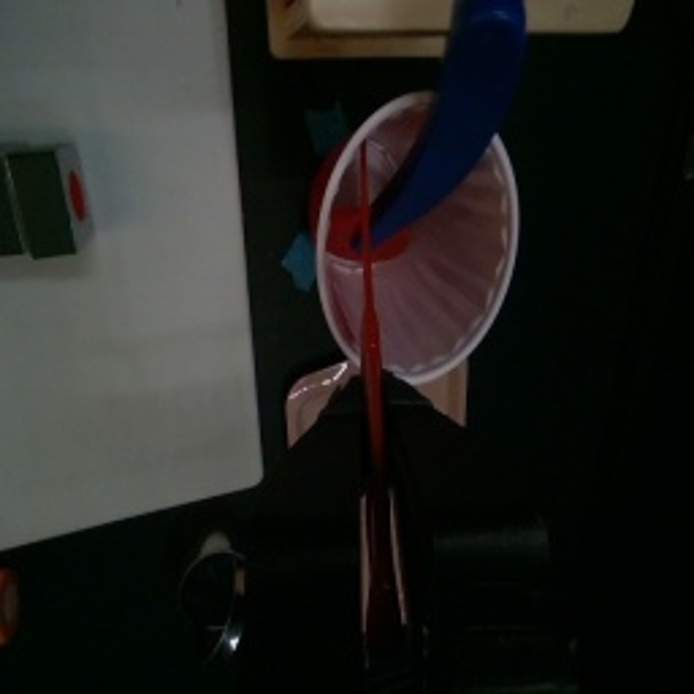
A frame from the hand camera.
Along the camera's viewing axis, point 375,98 is 27.8 cm out.
